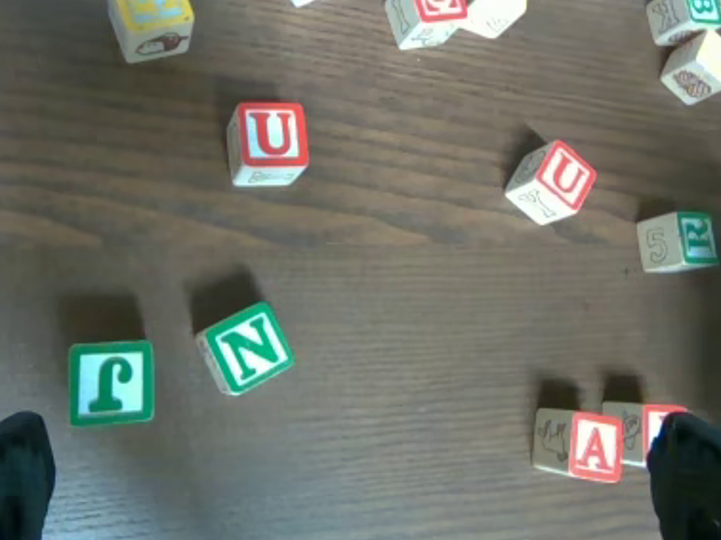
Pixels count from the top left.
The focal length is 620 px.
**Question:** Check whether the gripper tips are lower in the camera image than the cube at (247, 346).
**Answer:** yes

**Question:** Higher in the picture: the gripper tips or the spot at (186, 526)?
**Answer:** the gripper tips

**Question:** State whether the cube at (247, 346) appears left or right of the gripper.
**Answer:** left

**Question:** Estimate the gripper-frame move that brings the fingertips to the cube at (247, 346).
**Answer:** left: 0.039 meters, down: 0.081 meters, forward: 0.135 meters

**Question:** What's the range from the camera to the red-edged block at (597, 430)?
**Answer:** 0.300 meters

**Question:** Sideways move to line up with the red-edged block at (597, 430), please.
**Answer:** right: 0.123 meters

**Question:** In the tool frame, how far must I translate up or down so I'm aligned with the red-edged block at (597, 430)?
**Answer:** down: 0.147 meters

